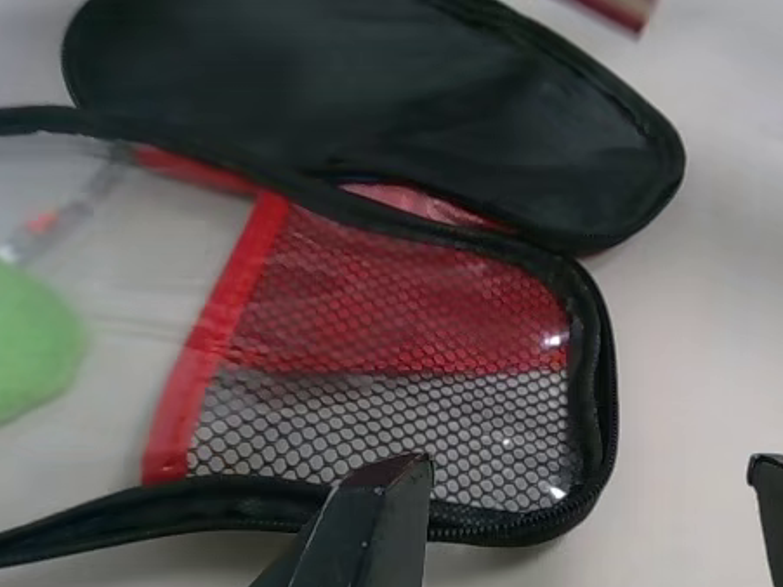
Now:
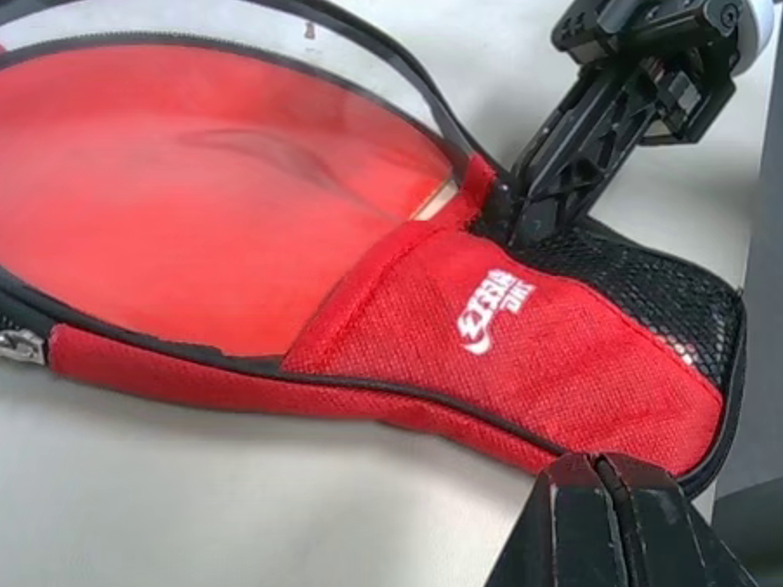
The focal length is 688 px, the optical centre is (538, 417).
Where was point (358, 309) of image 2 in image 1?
moved
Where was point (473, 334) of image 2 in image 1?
moved
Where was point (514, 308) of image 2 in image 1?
moved
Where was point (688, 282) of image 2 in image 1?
moved
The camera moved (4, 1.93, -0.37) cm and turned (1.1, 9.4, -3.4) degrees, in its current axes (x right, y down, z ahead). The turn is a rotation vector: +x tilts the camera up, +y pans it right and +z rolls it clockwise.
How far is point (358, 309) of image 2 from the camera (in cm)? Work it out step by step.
Same point in image 1: it moved, so can't triangulate
Estimated depth ≈ 19.2 cm
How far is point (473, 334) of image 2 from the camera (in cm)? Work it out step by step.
Same point in image 1: it moved, so can't triangulate
Estimated depth ≈ 20.0 cm
